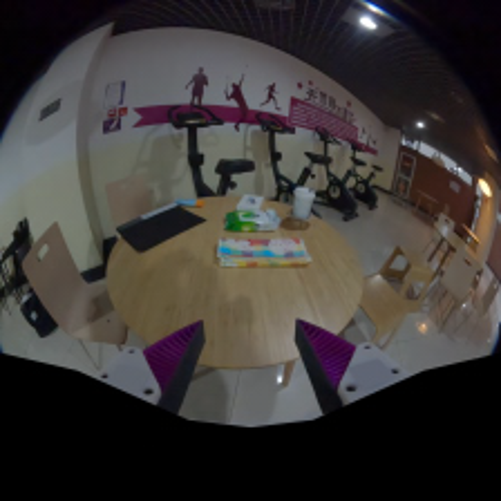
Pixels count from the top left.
What's the overall length of the folded towel? (in cm) -> Roughly 28.5 centimetres.
Could you tell me how far apart the green-and-white box seen at (249, 218) and the white cup seen at (303, 204) really are? (in cm) -> Roughly 22.7 centimetres.
If I'm looking through this camera, how far away is the folded towel? (in cm) -> Roughly 60.7 centimetres.
Which has more distance from the camera: the round wooden table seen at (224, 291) or the green-and-white box? -> The green-and-white box.
